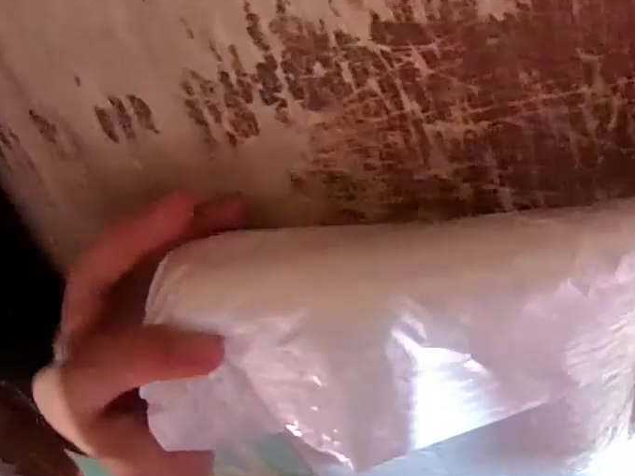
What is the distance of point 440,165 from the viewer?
0.588ft

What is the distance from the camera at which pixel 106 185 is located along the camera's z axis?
0.675 ft

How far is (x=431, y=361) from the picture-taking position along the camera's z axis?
0.472ft

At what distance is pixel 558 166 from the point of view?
17.2cm

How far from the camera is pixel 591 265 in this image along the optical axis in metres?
0.13

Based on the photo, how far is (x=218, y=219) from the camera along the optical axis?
0.20 meters

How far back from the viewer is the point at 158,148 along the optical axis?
0.19 meters

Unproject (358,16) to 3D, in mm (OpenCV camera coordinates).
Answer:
(10, -62, 154)

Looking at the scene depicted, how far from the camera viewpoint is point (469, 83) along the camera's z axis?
0.527 feet

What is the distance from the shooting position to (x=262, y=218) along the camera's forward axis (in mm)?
198

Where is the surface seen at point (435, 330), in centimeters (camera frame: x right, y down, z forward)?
(2.8, 2.3, 14.1)

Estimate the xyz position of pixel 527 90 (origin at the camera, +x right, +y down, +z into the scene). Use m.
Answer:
(0.062, -0.043, 0.158)
